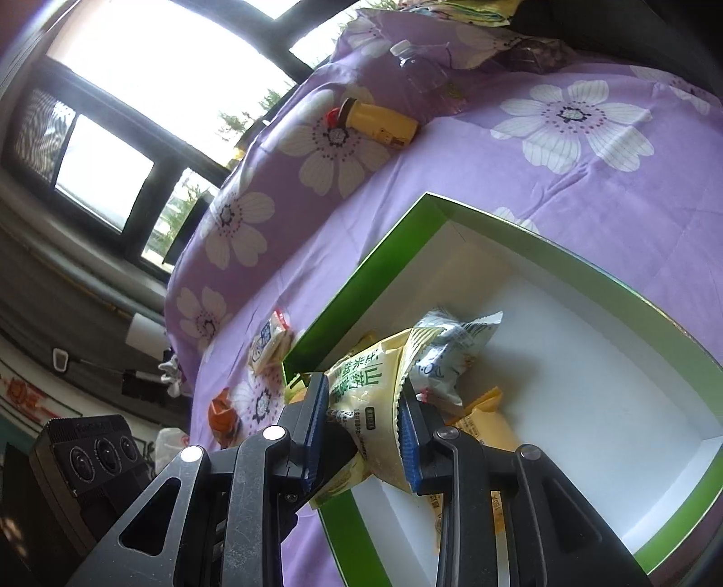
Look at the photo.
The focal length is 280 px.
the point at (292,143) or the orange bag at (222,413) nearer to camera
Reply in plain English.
Of the point at (292,143) and the orange bag at (222,413), the one in front from the camera's view is the orange bag at (222,413).
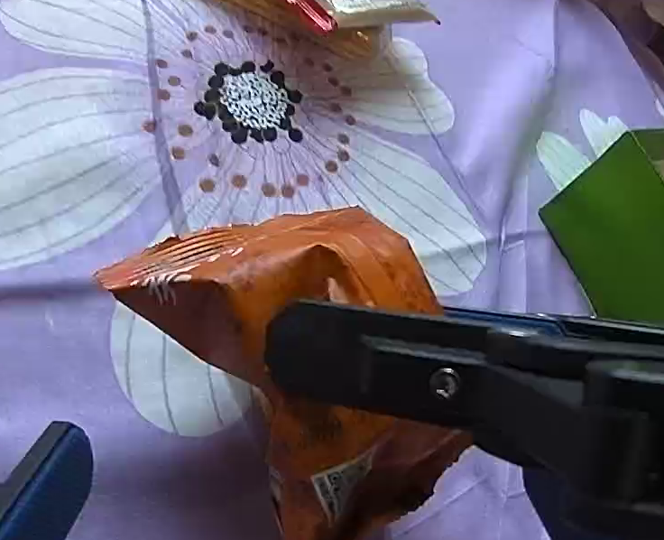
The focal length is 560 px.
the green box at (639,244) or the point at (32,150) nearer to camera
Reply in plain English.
Of the green box at (639,244) and the point at (32,150), the one in front from the camera's view is the point at (32,150).
